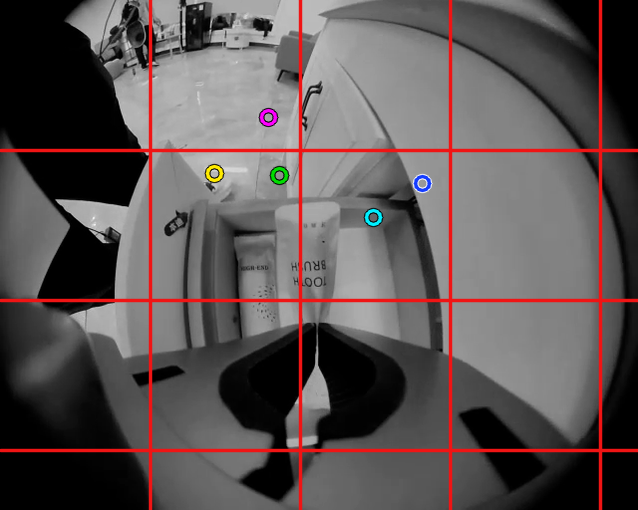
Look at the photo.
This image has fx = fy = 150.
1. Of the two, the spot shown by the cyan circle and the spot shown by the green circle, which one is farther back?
the spot shown by the green circle
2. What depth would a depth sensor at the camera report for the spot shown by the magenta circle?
approx. 89 centimeters
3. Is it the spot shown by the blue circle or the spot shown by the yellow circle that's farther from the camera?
the spot shown by the yellow circle
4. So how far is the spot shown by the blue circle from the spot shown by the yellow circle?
approx. 98 centimeters
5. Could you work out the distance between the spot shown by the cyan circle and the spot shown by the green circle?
approx. 78 centimeters
